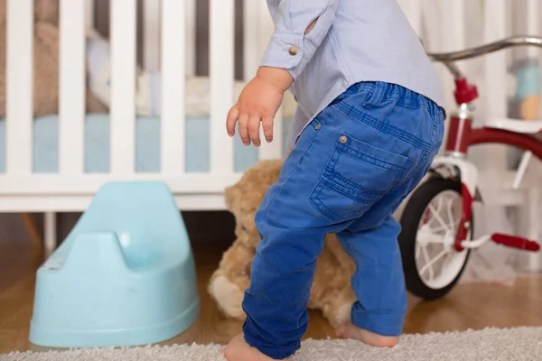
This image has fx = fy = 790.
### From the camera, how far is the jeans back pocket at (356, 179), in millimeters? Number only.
1045

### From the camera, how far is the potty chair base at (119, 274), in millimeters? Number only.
1206

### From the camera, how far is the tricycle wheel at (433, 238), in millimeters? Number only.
1484

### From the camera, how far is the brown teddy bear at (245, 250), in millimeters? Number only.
1349

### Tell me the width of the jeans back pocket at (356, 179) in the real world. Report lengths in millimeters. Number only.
90

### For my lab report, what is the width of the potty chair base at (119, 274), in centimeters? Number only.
28.7

